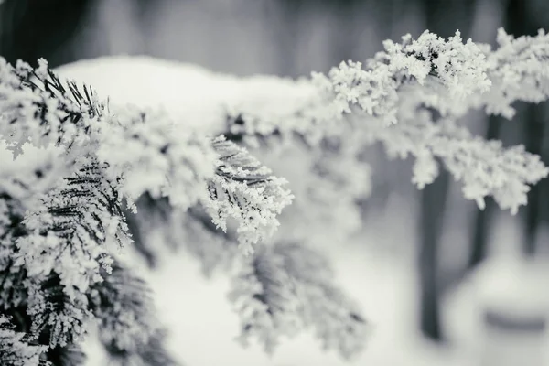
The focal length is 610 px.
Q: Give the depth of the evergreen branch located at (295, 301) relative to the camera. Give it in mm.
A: 324 millimeters.
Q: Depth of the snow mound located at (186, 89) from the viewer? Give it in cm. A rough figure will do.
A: 35 centimeters.
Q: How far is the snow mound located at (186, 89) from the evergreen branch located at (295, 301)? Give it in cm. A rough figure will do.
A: 13 centimeters.
